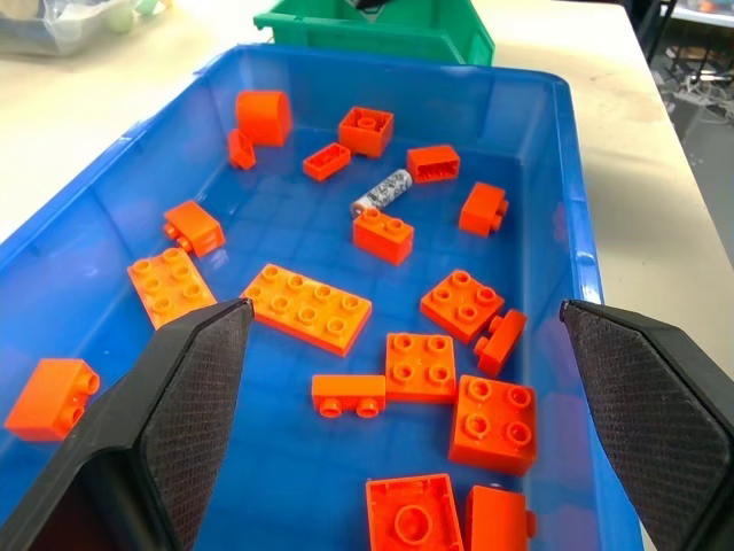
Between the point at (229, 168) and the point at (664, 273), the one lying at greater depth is the point at (229, 168).
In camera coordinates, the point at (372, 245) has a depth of 24.2 cm.
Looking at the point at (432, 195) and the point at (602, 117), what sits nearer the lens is the point at (432, 195).
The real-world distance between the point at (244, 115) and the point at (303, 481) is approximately 23.9 cm.
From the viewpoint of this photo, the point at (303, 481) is 16.9 cm away.
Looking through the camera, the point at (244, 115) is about 30.5 cm away.
